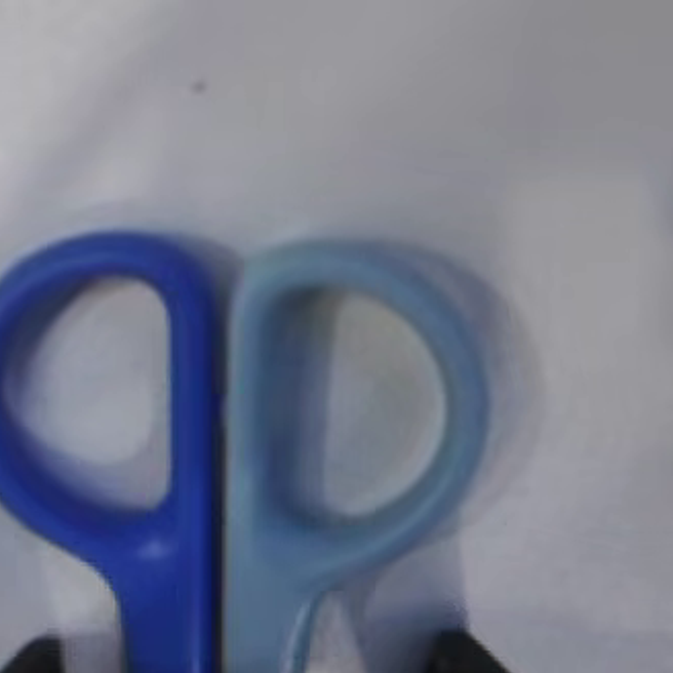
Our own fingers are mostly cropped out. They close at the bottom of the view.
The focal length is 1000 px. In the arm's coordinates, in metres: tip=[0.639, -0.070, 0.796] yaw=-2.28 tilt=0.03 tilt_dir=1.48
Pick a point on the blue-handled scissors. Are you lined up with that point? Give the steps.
Blue-handled scissors: at (220, 495)
Where the gripper would land: (238, 665)
Gap right in the image ≈ -0.002 m
Gap up in the image ≈ 0.026 m
Image right, in the arm's axes = (cos(yaw), sin(yaw)) = (cos(-2.28), sin(-2.28)) = (-0.651, -0.759)
Image up, in the arm's axes = (-sin(yaw), cos(yaw)) = (0.759, -0.651)
Move = gap right × image right + gap up × image up = -0.002 × (-0.651, -0.759) + 0.026 × (0.759, -0.651) = (0.021, -0.015) m
New position = tip + move = (0.639, -0.070) + (0.021, -0.015) = (0.660, -0.085) m
Distance to move = √(0.021² + (-0.015)²) = 0.026 m
Lined up (within 0.02 m)? 0.026 ≥ 0.02, so no
